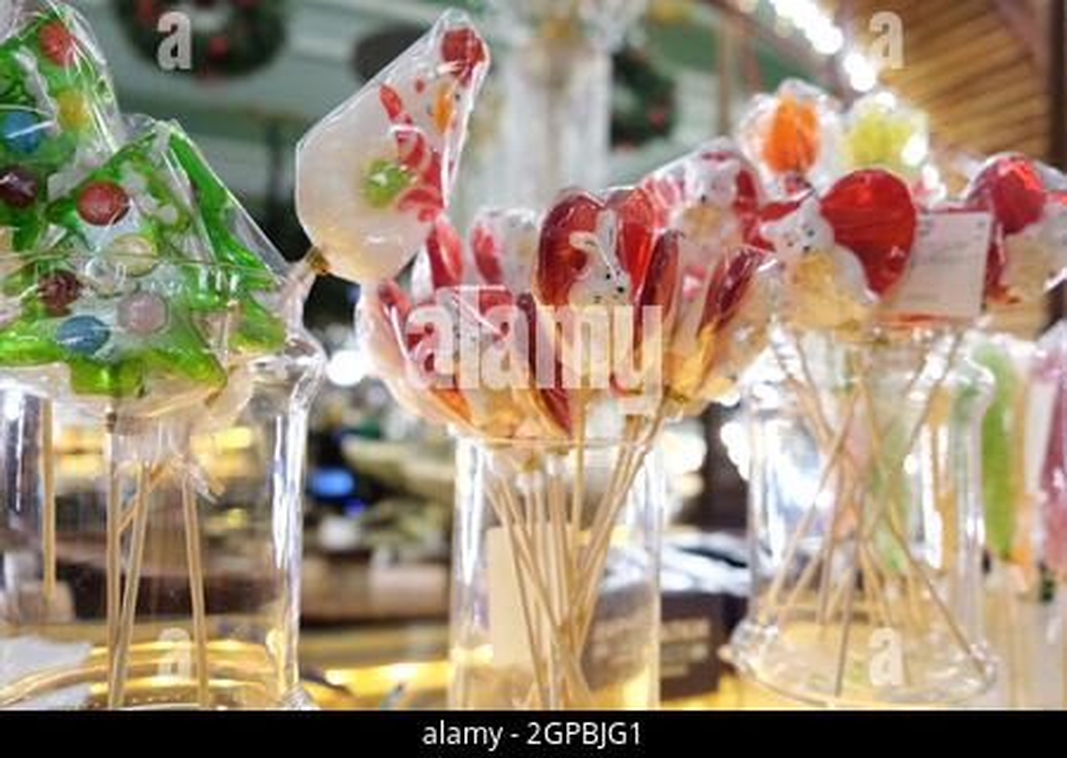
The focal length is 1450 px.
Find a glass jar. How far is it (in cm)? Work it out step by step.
Location: (866, 519)
Endpoints: (866, 335), (866, 704)
Size in the image = 704 - 335 = 369 px
Actual size ~ 20.1 cm
Distance = focal length * actual size / size in the image = 1450 * 20.1 / 369 = 79.0 cm
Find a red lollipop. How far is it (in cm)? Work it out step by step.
Location: (1006, 209)
Endpoints: (997, 302), (1011, 155)
Size in the image = sqrt((1011 - 997)**2 + (302 - 155)**2) = 148 px
Actual size ~ 7.5 cm
Distance = focal length * actual size / size in the image = 1450 * 7.5 / 148 = 73.5 cm
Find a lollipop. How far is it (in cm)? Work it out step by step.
Location: (392, 155)
Endpoints: (330, 266), (465, 20)
Size in the image = sqrt((465 - 330)**2 + (266 - 20)**2) = 281 px
Actual size ~ 12.3 cm
Distance = focal length * actual size / size in the image = 1450 * 12.3 / 281 = 63.5 cm
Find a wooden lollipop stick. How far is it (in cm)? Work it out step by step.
Location: (112, 548)
Endpoints: (110, 695), (112, 413)
Size in the image = sqrt((112 - 110)**2 + (695 - 413)**2) = 282 px
Actual size ~ 12.0 cm
Distance = focal length * actual size / size in the image = 1450 * 12.0 / 282 = 61.7 cm
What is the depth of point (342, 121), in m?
0.628
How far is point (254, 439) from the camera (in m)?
0.669
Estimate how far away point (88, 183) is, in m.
0.590
